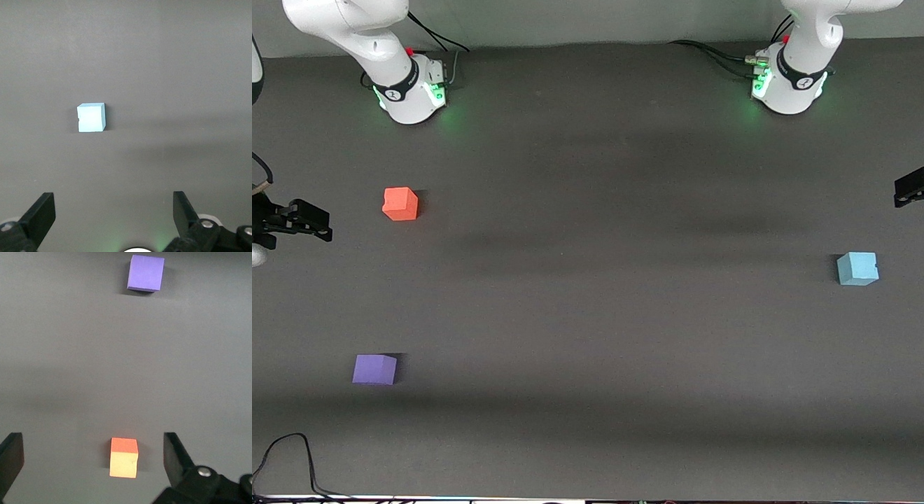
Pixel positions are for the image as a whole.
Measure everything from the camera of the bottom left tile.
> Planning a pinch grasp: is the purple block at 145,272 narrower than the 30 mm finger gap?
No
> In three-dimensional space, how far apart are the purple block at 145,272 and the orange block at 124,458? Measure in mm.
400
